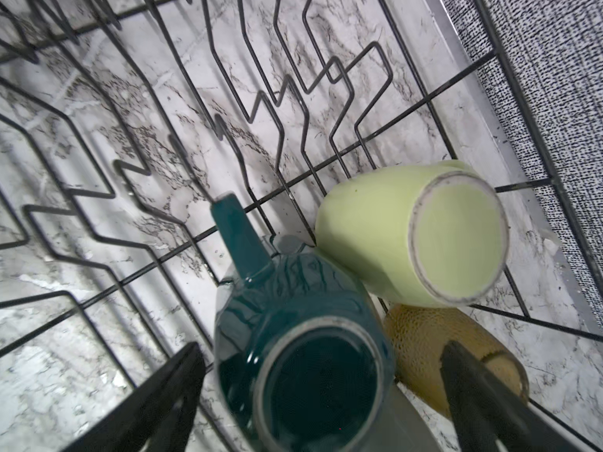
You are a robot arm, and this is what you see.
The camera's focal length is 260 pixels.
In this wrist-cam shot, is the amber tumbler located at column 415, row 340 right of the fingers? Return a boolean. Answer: true
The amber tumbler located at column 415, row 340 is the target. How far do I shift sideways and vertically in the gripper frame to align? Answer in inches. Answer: 2.7 right; 3.0 down
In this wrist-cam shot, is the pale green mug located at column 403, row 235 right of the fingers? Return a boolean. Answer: true
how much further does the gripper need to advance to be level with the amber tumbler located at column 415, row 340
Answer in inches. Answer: 2.6
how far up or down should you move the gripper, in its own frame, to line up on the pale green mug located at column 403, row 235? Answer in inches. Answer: 1.1 up
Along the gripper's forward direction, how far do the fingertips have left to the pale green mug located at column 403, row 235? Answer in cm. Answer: 3.4
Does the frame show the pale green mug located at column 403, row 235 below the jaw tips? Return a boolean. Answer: false
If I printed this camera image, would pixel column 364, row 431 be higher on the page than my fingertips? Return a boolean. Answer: false
